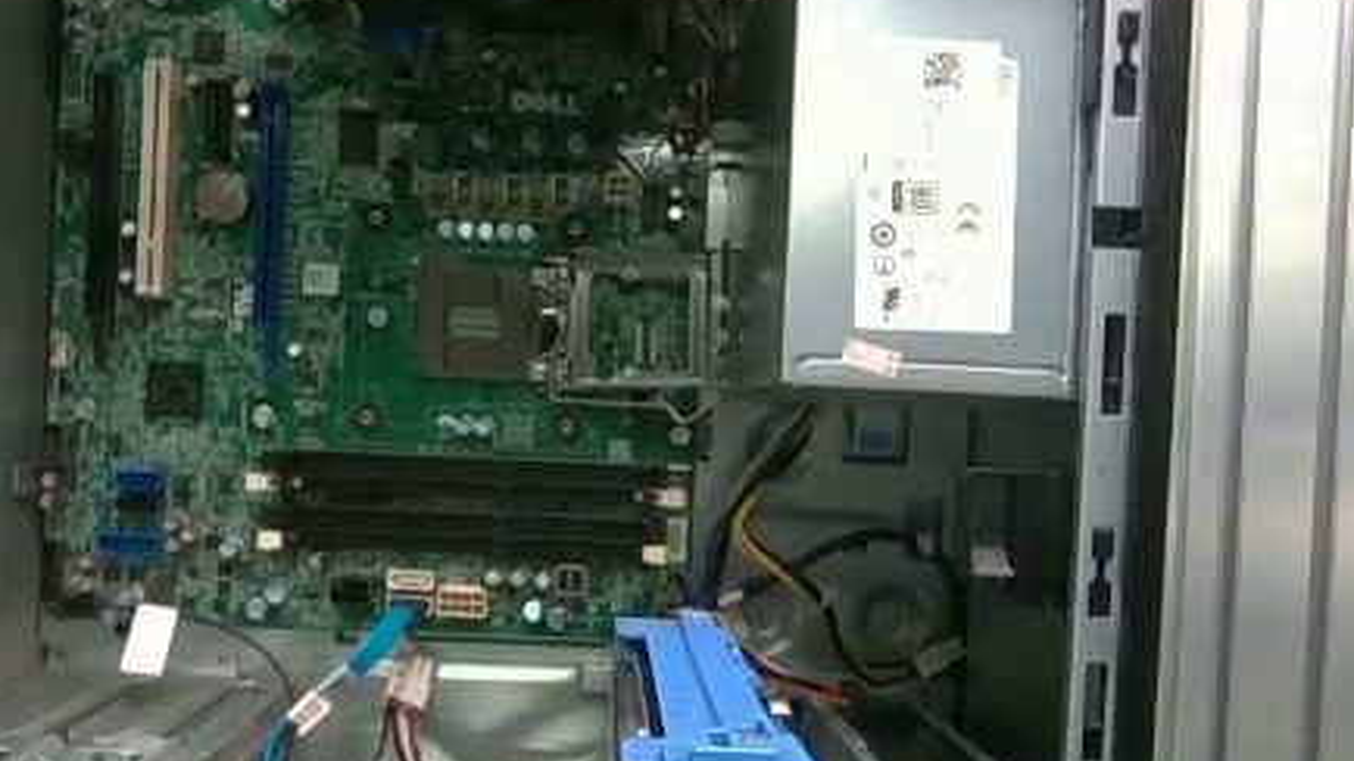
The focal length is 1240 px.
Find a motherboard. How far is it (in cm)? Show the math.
Position in the image: (382, 341)
Opposite edges: (55, 291), (712, 324)
Apparent size = sqrt((712 - 55)^2 + (324 - 291)^2) = 658 px
Actual size ≈ 24.6 cm
Distance = focal length * actual size / apparent size = 1240 * 24.6 / 658 = 46.4 cm
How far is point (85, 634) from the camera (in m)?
0.47
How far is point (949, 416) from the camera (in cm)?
48.2
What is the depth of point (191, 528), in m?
0.46
